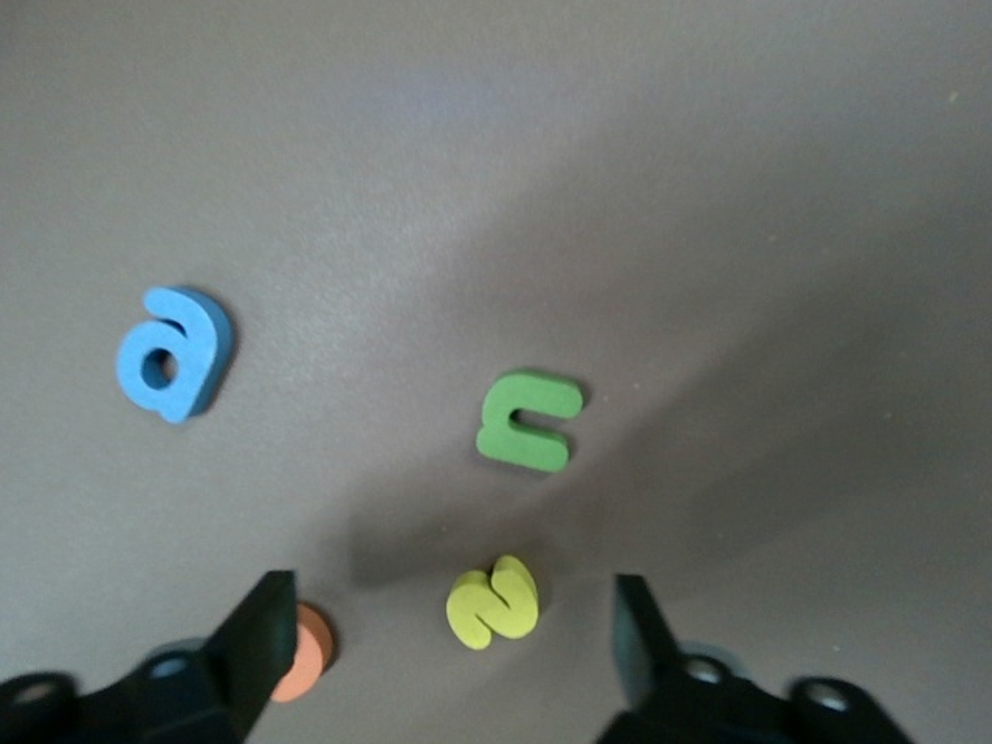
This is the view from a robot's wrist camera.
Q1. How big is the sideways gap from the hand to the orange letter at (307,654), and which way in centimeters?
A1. left 4.3

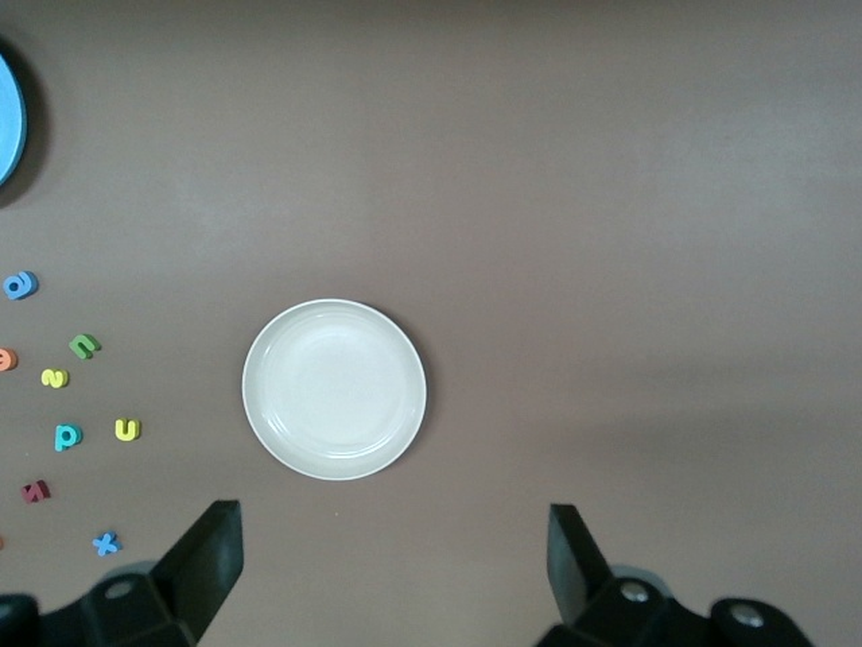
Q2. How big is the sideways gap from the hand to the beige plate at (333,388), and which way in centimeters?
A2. left 9.7

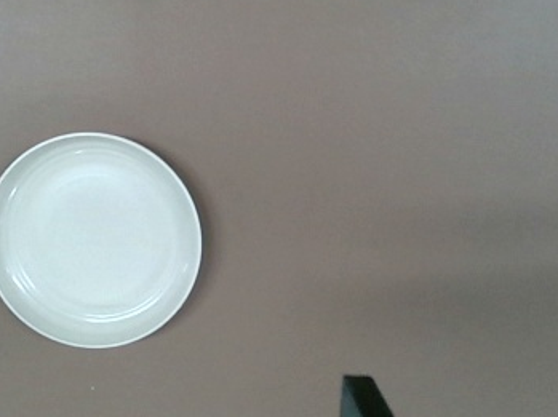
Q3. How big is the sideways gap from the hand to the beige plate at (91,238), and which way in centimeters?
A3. left 9.1

